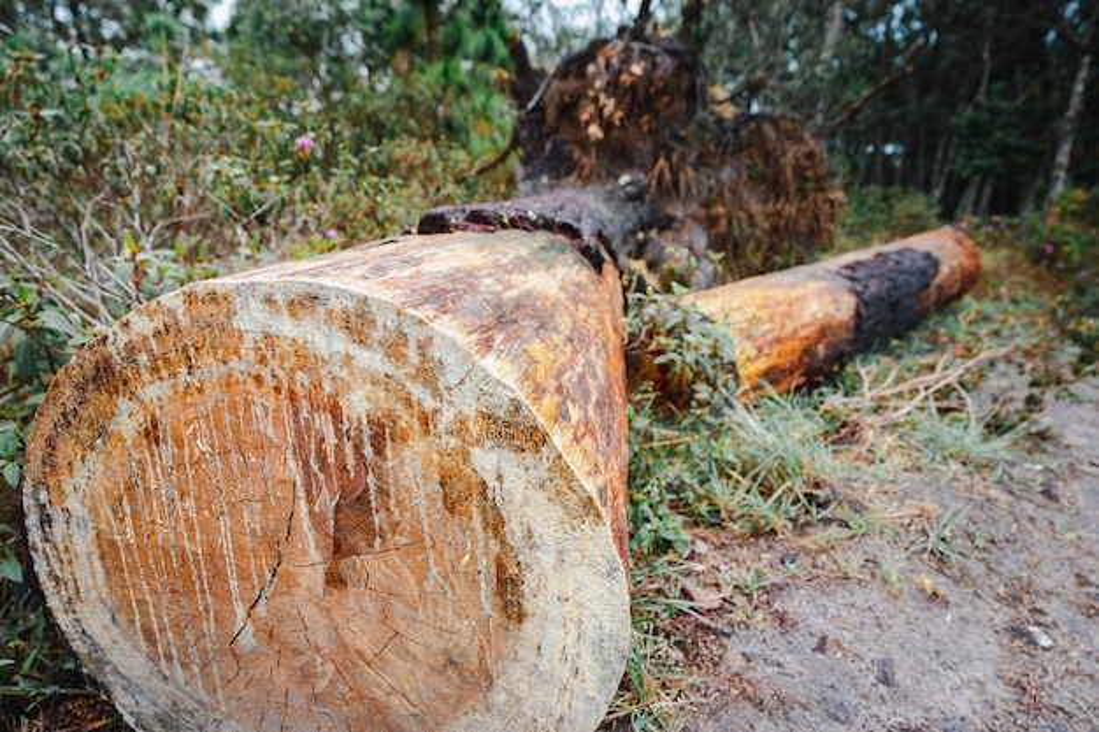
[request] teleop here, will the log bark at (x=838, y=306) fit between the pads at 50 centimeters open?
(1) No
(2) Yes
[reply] 2
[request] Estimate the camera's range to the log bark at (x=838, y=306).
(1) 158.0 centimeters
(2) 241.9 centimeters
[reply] 2
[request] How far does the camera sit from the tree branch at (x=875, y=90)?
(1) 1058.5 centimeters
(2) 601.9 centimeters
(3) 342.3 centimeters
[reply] 3
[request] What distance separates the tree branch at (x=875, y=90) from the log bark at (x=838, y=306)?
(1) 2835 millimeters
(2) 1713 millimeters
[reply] 2
